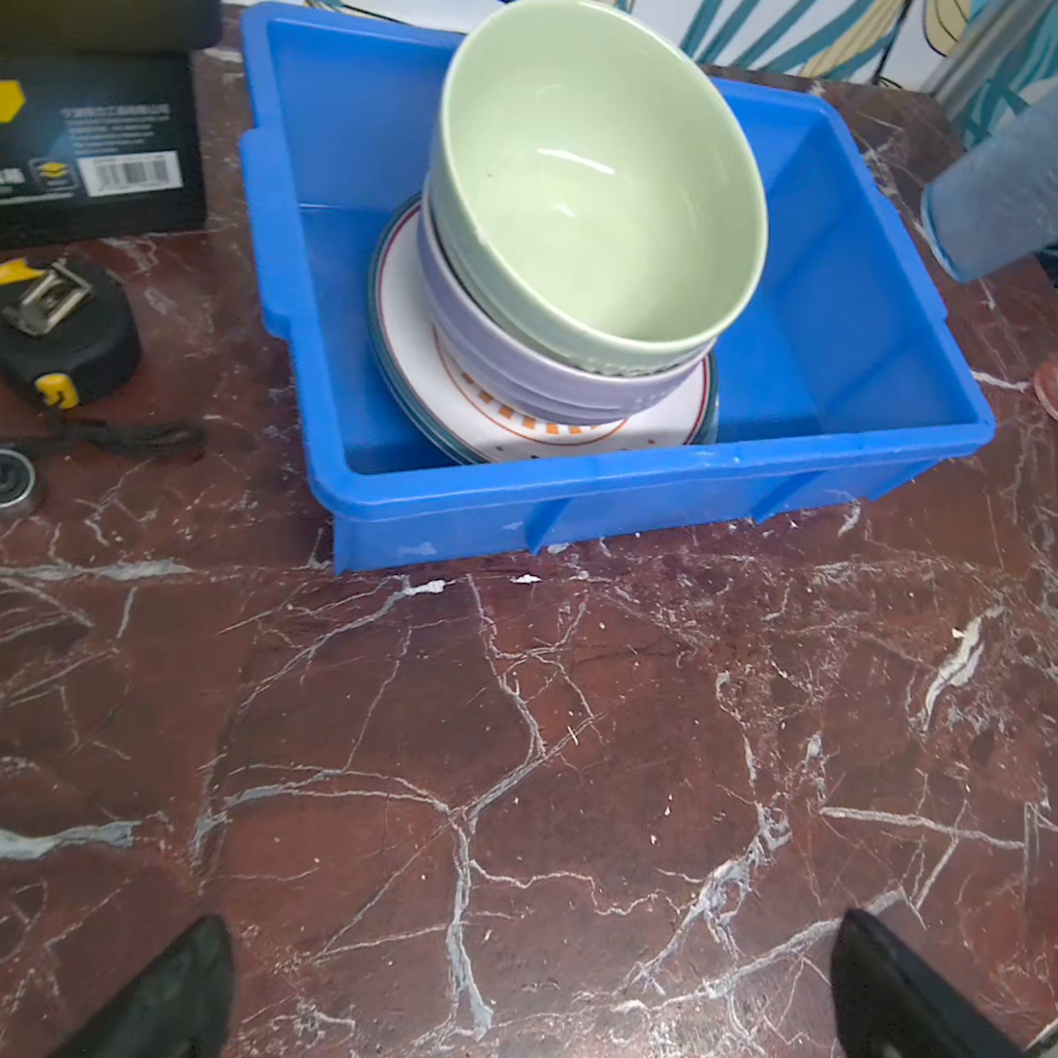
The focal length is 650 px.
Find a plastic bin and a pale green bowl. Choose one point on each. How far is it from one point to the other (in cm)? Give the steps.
Plastic bin: pixel (850, 394), depth ≈ 42.8 cm
Pale green bowl: pixel (593, 170), depth ≈ 33.1 cm
Offset in the image plane ≈ 19.7 cm
Depth offset = 42.8 − 33.1 = 9.7 cm
Straight-line distance = √(offset in the image plane² + depth offset²) = √(19.7² + 9.7²) = 22.0 cm
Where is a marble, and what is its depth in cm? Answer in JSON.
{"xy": [529, 798], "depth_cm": 30.6}
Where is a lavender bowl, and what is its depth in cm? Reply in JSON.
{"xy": [562, 394], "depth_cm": 28.5}
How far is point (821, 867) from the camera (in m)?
0.341
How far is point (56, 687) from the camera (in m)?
0.263
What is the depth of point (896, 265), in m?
0.389
